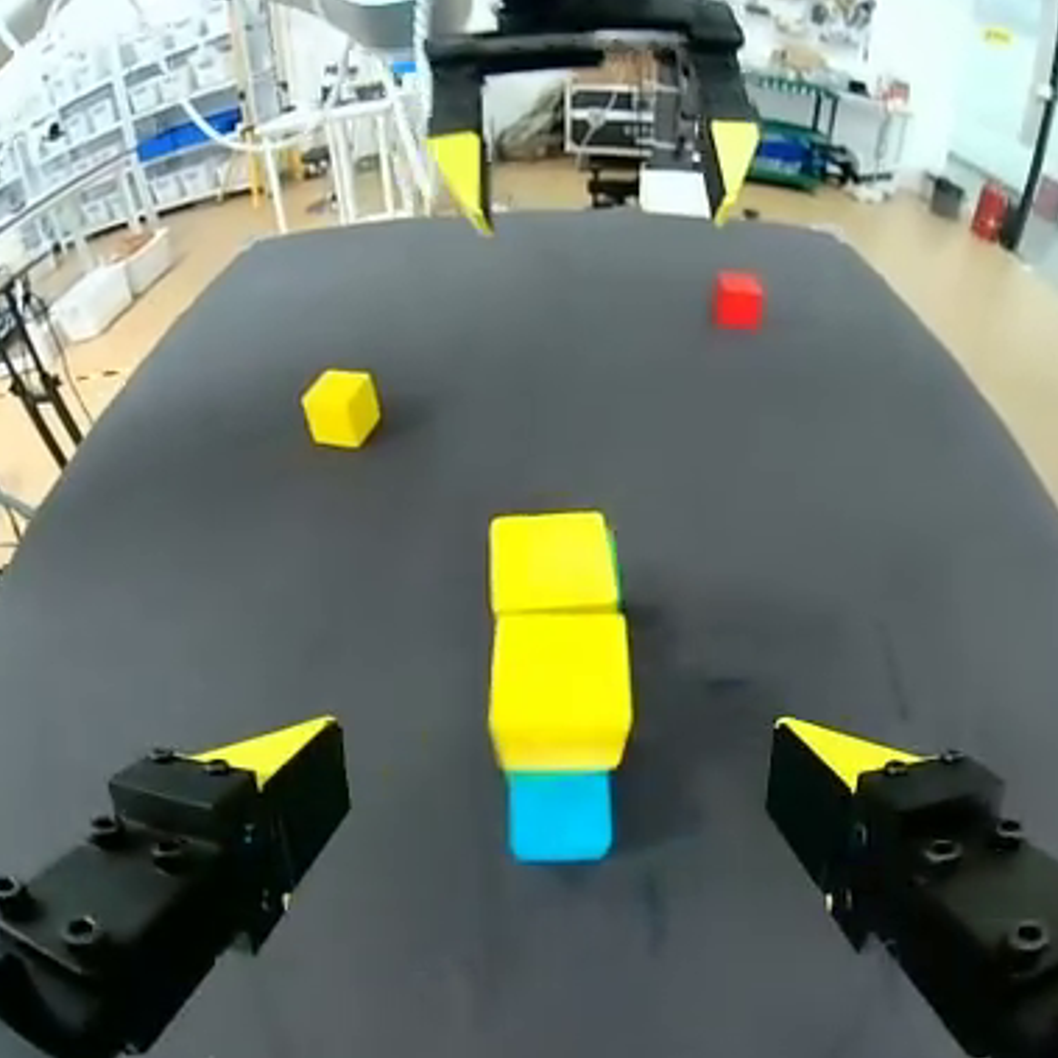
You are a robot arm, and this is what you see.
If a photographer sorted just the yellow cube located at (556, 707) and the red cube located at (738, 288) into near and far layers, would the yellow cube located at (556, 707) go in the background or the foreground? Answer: the foreground
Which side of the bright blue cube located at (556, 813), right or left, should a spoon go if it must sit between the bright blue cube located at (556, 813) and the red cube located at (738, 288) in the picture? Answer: right
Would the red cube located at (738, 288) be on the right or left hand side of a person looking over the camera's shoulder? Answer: right
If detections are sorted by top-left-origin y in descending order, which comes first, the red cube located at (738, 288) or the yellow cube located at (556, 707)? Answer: the yellow cube
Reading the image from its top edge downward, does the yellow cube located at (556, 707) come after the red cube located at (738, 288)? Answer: yes
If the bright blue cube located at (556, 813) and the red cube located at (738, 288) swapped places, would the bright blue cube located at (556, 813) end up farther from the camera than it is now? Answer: yes
